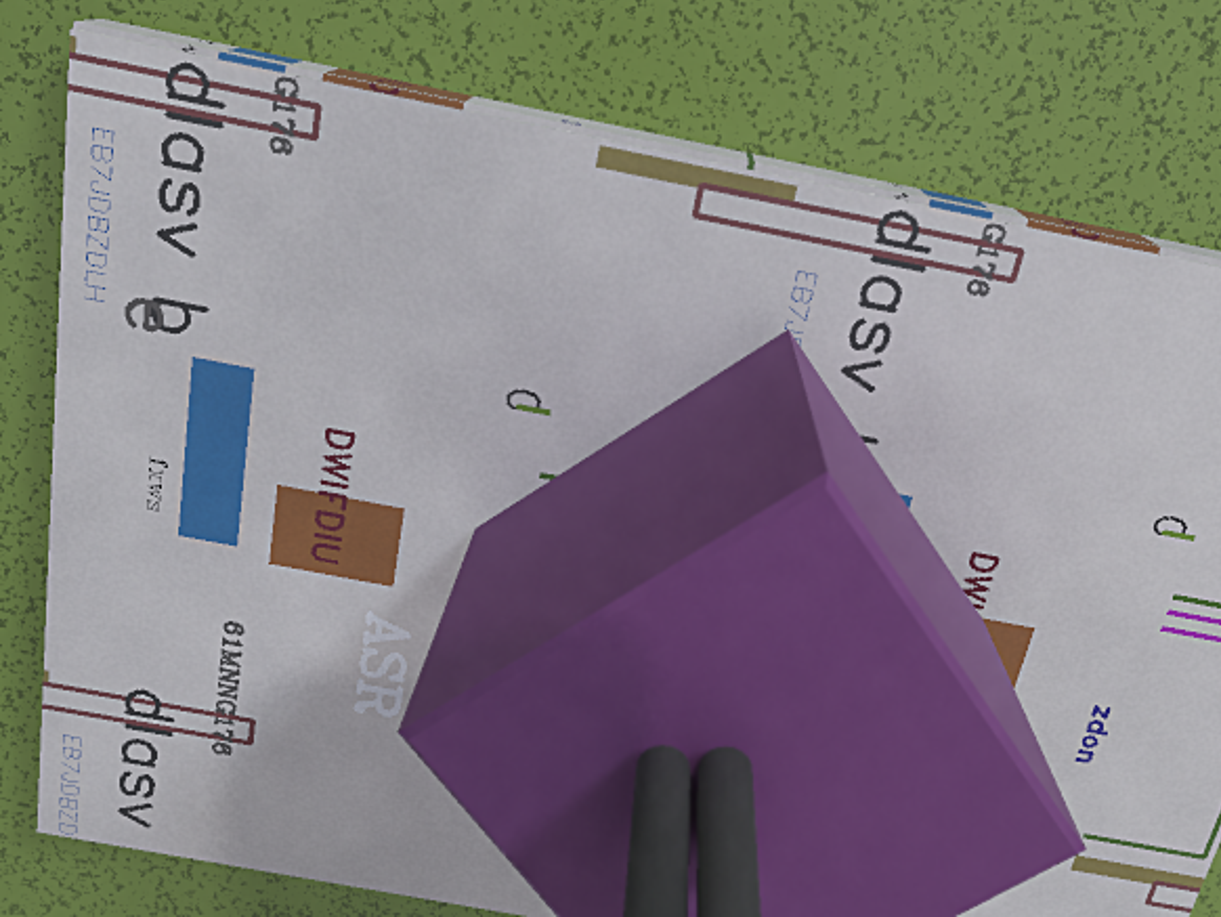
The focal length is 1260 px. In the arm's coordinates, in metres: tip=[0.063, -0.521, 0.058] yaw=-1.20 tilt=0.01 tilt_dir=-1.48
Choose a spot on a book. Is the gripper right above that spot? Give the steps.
Book: at (531, 313)
Where the gripper would land: (693, 800)
Offset right in the picture ≈ -0.024 m
Offset up in the picture ≈ 0.043 m
Picture right, in the arm's axes = (cos(yaw), sin(yaw)) = (cos(-1.20), sin(-1.20)) = (0.362, -0.932)
Picture up, in the arm's axes = (-sin(yaw), cos(yaw)) = (0.932, 0.362)
Move = offset right × picture right + offset up × picture up = -0.024 × (0.362, -0.932) + 0.043 × (0.932, 0.362) = (0.031, 0.038) m
New position = tip + move = (0.063, -0.521) + (0.031, 0.038) = (0.094, -0.483) m
Distance to move = √(0.031² + 0.038²) = 0.049 m
Lined up (within 0.02 m)? 0.049 ≥ 0.02, so no
